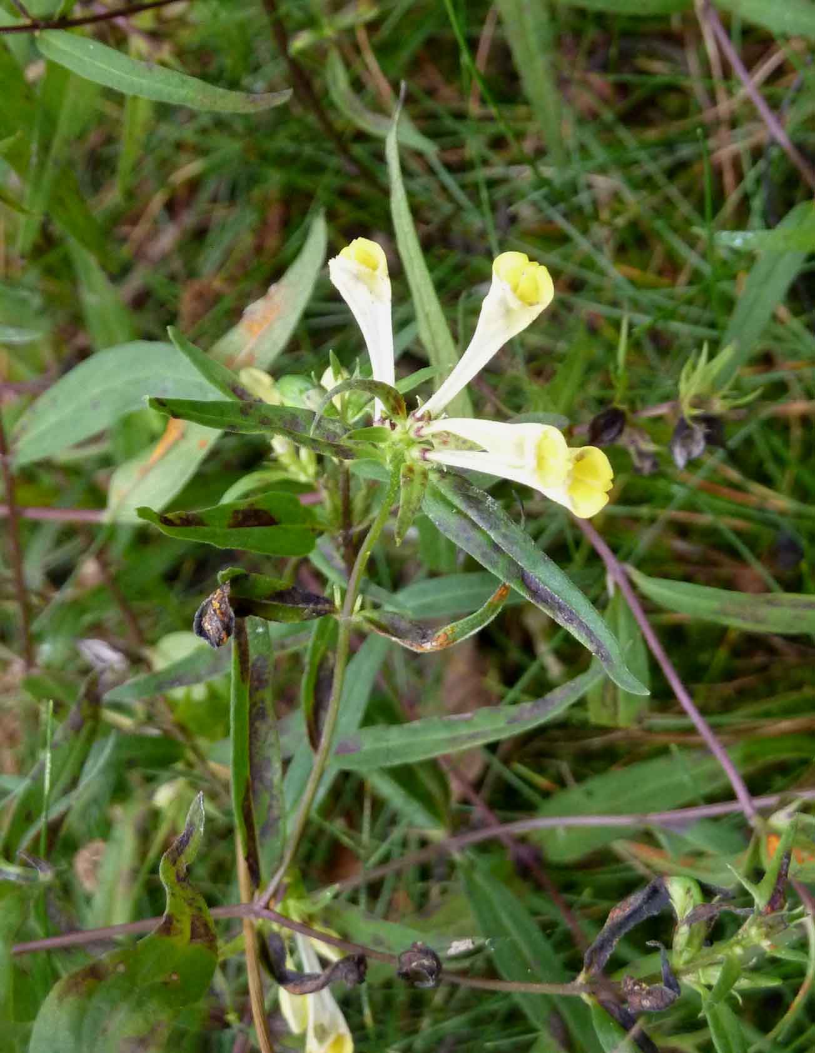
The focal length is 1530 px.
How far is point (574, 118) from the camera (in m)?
0.217
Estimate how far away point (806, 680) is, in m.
0.196
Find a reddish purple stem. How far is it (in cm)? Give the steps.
Pixel: (670, 669)
Edge pixels: (583, 519), (754, 820)
Span in pixels = sqrt((754 - 583)^2 + (820 - 519)^2) = 346 px
Physical span: about 3.7 cm
Distance = focal length * physical span / span in pixels = 1530 * 3.7 / 346 = 16.4 cm
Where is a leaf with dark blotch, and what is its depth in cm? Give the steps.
Pixel: (455, 729)
Edge pixels: (333, 760), (598, 678)
Span in pixels = sqrt((598 - 333)^2 + (760 - 678)^2) = 277 px
Physical span: about 2.8 cm
Distance = focal length * physical span / span in pixels = 1530 * 2.8 / 277 = 15.5 cm
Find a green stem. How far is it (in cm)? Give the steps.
Pixel: (336, 689)
Edge pixels: (269, 900), (396, 468)
Span in pixels = sqrt((396 - 269)^2 + (900 - 468)^2) = 450 px
Physical span: about 3.9 cm
Distance = focal length * physical span / span in pixels = 1530 * 3.9 / 450 = 13.3 cm
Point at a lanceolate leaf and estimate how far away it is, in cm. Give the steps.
Pixel: (256, 751)
Edge pixels: (249, 618), (256, 888)
Span in pixels = sqrt((256 - 249)^2 + (888 - 618)^2) = 270 px
Physical span: about 2.6 cm
Distance = focal length * physical span / span in pixels = 1530 * 2.6 / 270 = 14.7 cm
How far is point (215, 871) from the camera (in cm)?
20.7
